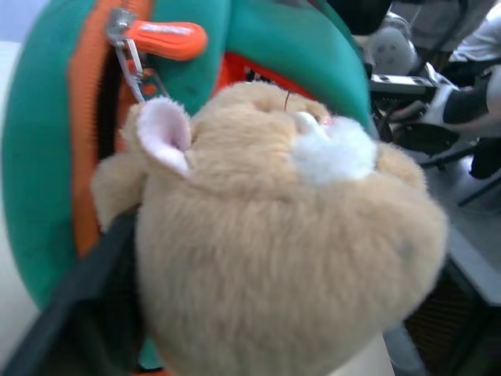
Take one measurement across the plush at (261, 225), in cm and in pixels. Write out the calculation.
Real span: about 7.0 cm
Edges: (137, 281), (412, 159)
Apparent span = sqrt((412 - 137)^2 + (281 - 159)^2) = 301 px
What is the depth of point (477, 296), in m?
0.06
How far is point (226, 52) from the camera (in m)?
0.12
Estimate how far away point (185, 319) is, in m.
0.06
